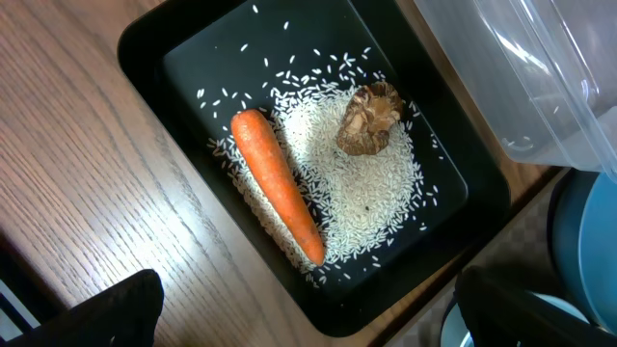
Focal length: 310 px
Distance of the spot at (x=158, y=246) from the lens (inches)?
9.9 in.
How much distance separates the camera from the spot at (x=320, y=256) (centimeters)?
25.3 cm.
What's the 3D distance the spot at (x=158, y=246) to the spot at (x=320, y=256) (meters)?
0.132 m.
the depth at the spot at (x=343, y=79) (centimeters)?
26.0 cm.
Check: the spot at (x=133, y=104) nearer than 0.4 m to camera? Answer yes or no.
Yes.
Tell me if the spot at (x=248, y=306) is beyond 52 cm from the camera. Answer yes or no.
No.
